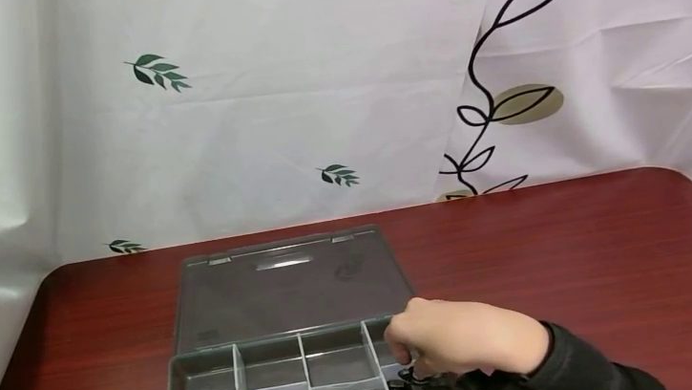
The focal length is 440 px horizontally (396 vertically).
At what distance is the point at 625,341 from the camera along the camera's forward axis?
0.477 metres

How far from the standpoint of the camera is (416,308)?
0.358m

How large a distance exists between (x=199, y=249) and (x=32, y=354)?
281 mm

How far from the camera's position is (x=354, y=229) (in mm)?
671

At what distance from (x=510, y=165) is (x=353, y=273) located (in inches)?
12.11

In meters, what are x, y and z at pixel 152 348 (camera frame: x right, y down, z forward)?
(-0.248, 0.218, 0.517)

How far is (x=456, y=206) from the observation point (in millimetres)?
725

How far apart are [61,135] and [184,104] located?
156mm

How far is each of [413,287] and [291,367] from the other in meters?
0.188

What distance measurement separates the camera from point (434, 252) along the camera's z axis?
25.50 inches

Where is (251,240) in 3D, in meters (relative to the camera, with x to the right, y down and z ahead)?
(-0.150, 0.080, 0.687)

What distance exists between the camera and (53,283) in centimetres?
61.0

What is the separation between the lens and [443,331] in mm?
320

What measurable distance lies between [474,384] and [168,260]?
1.592ft

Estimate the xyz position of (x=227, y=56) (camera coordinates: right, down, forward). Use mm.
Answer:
(-128, -164, 481)

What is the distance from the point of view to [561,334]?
309 mm

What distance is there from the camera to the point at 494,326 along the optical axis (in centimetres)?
31.8
